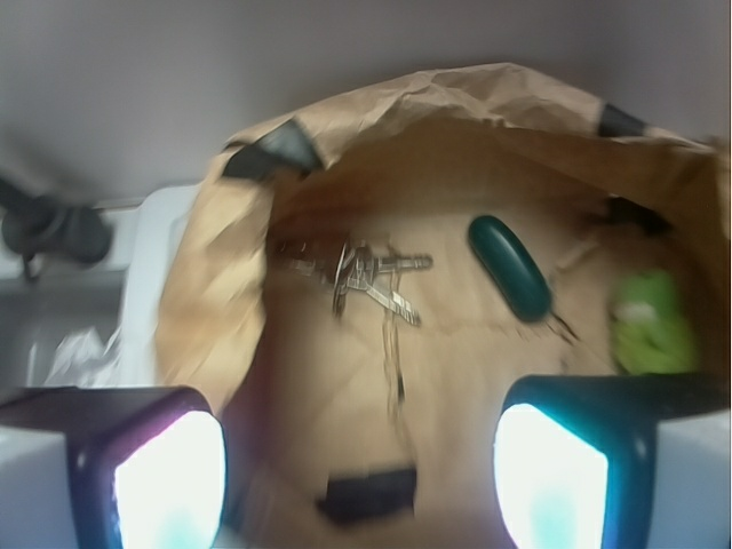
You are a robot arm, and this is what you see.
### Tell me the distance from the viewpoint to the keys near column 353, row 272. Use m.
I'd estimate 0.240 m.

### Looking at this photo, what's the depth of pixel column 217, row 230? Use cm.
Roughly 12.6 cm.

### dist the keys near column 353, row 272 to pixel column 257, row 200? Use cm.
Straight line: 11.9 cm.

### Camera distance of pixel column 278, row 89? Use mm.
About 193 mm from the camera.

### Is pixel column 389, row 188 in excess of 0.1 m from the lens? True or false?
true

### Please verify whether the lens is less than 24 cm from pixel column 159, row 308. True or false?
true

